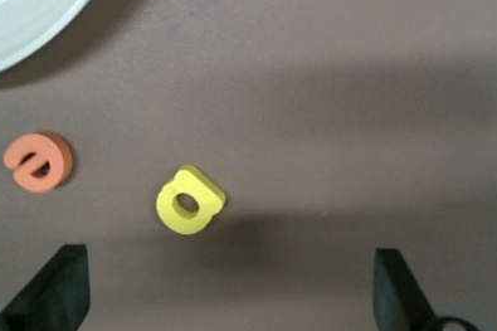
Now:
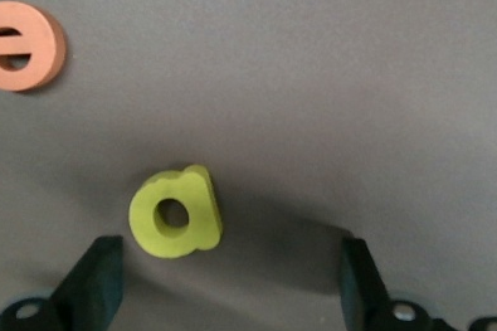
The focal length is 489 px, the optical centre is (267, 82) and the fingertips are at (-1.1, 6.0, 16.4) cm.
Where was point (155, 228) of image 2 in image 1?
[179, 216]
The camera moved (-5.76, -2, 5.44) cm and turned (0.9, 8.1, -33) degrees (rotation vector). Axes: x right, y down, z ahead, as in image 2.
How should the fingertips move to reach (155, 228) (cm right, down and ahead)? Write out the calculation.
Same point in image 1: (179, 216)
Lens distortion: small
With the camera's turn undone = (179, 216) rotated by (-0.9, -8.1, 33) degrees = (43, 137)
Parallax in x = 43 - 155 = -112 px
Pixels from centre = 43 - 267 = -224 px
Depth = (focal length * move right - pixels from centre * move ahead) / parallax = (489 * (-5.76) - (-224) * 5.44) / (-112) = (-2816.64 - (-1218.56)) / (-112) = -1598.08 / (-112) = 14.3 cm
Right of the camera = (x - centre x) * depth / focal length = (155 - 267) * 14.3 / 489 = -3.3 cm
Down from the camera = (y - centre y) * depth / focal length = (228 - 82) * 14.3 / 489 = 4.3 cm
From the fingertips = (right, down, depth) - fingertips = (-3.3, 4.3, 14.3) - (-1.1, 6.0, 16.4) = (-2.2, -1.7, -2.1) cm
Would closing now pinch that exact spot? no
